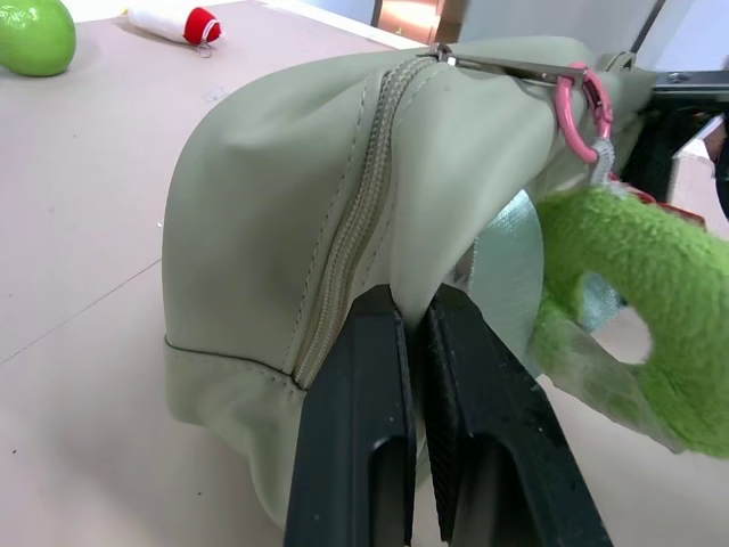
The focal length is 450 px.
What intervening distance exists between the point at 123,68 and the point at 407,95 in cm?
47.2

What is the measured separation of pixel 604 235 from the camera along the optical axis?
0.106 m

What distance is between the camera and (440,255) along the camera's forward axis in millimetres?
82

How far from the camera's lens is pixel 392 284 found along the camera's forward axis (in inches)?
3.50

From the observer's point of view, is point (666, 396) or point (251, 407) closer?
point (666, 396)

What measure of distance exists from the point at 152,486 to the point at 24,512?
1.67 inches

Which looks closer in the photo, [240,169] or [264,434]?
[240,169]

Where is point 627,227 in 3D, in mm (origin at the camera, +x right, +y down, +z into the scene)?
(60, -11, 102)

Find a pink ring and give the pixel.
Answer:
(579, 115)

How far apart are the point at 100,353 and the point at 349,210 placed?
0.568ft

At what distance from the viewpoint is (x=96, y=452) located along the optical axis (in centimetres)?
17.8

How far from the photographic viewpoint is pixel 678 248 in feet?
0.304

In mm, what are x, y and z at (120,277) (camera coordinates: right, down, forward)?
(-138, 2, 249)

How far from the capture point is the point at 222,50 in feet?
1.803

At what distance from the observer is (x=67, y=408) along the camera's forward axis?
0.190 meters

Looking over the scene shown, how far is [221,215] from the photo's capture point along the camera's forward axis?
4.44 inches

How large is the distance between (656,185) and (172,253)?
191 mm

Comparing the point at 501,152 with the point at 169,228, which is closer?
the point at 501,152
